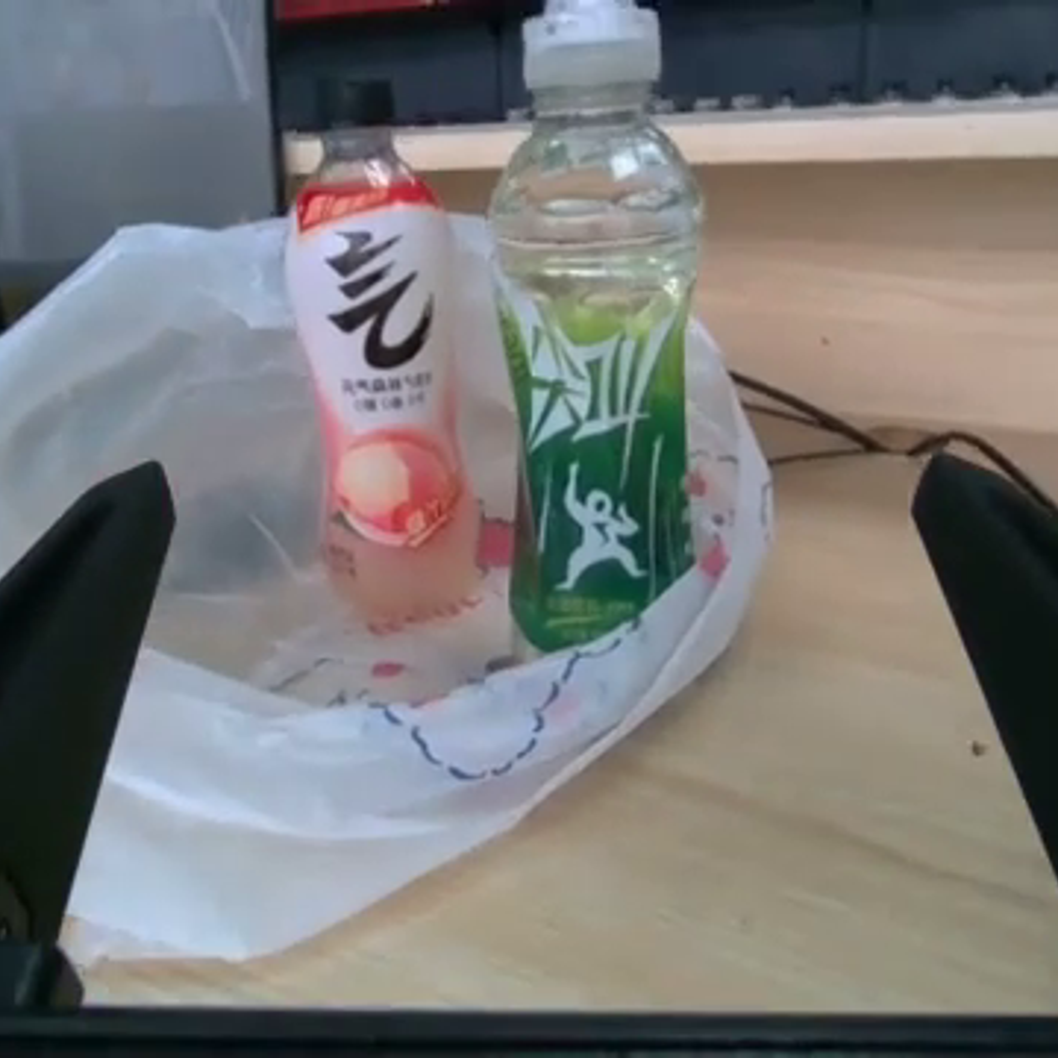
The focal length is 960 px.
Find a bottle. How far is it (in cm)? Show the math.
Position in the image: (598, 195)
Edges: (501, 326), (686, 326)
Size in pixels = 686 - 501 = 185 px
Actual size ≈ 5.8 cm
Depth = focal length * actual size / size in pixels = 960 * 5.8 / 185 = 30.1 cm
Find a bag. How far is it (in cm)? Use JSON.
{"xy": [339, 750], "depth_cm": 30.0}
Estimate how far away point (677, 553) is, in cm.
34.0
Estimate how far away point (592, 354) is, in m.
0.292
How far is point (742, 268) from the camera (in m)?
0.586
